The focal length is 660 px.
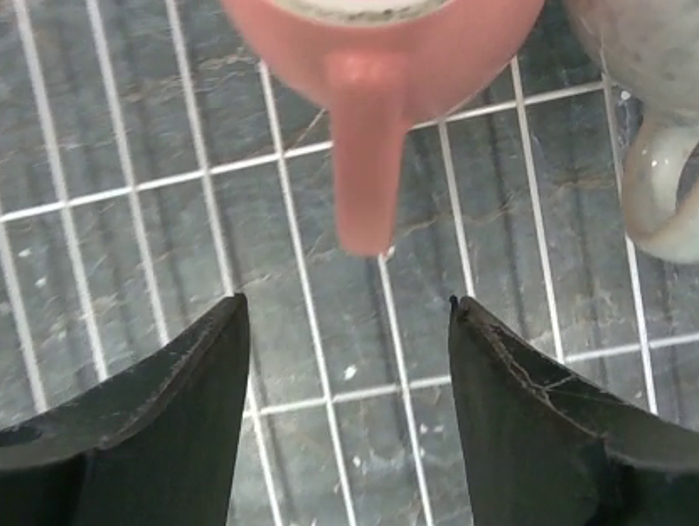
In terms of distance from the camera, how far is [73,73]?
26.6 centimetres

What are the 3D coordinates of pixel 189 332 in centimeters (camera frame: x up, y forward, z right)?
(-1.3, 12.1, -2.9)

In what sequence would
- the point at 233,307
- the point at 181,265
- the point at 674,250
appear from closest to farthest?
the point at 233,307, the point at 674,250, the point at 181,265

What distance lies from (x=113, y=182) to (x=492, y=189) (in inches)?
6.05

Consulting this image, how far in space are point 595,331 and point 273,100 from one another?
0.156 metres

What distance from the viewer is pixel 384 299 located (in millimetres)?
265

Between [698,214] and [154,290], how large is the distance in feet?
0.680

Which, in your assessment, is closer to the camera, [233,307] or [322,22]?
[322,22]

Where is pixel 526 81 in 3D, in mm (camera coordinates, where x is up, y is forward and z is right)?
(68, 246, 67)

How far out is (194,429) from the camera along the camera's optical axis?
0.096 meters

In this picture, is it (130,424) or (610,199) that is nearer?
(130,424)

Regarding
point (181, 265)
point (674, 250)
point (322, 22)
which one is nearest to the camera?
point (322, 22)

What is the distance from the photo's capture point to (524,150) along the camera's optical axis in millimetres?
250

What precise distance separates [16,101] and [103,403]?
22.7cm

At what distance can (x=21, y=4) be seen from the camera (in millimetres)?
264

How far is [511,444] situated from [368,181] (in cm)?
6.8

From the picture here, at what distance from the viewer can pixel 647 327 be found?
0.835 feet

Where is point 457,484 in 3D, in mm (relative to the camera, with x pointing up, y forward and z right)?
(-91, 273, 45)

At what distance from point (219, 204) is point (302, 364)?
74 millimetres

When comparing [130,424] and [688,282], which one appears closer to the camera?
[130,424]

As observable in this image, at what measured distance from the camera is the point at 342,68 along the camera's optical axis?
0.375 ft

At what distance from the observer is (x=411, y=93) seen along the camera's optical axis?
12.5 centimetres

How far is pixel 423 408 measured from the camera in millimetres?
270
